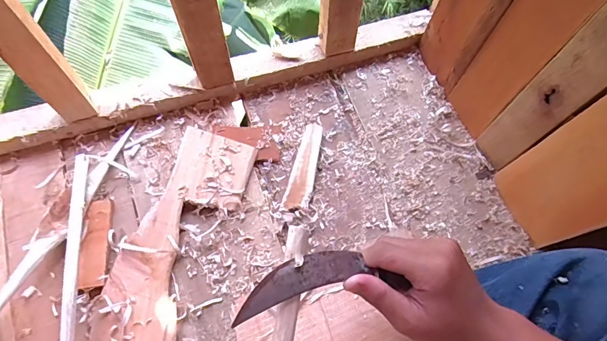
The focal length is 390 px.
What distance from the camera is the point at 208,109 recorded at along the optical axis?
609 mm

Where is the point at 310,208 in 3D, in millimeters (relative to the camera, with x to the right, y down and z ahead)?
(9, 54, 549)

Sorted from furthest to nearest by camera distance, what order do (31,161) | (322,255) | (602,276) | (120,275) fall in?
(31,161), (120,275), (602,276), (322,255)

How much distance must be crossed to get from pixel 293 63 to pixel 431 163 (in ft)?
0.874

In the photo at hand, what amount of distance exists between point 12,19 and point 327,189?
423 millimetres

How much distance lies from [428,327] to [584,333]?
0.526ft

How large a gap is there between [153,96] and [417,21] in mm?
448

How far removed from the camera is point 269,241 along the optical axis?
538 millimetres

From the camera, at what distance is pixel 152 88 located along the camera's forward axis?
59.8 centimetres

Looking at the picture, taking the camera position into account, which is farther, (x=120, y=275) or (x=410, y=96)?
(x=410, y=96)

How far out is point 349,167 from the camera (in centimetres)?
59.0

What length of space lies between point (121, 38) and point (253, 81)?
2.764 feet

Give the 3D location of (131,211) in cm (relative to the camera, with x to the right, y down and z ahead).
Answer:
(-24.6, 5.9, 55.2)

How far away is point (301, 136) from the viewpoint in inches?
23.96

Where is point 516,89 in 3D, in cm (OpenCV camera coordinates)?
(27.2, -10.3, 49.2)

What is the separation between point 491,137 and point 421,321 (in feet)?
1.184

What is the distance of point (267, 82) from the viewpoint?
2.038ft

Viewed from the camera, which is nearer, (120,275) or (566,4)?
(566,4)

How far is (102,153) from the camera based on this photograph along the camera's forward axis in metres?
0.576

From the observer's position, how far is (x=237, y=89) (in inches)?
23.98

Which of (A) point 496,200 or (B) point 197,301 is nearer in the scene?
(B) point 197,301

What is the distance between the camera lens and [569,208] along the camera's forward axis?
492 mm

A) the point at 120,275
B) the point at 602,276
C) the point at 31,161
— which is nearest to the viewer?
the point at 602,276
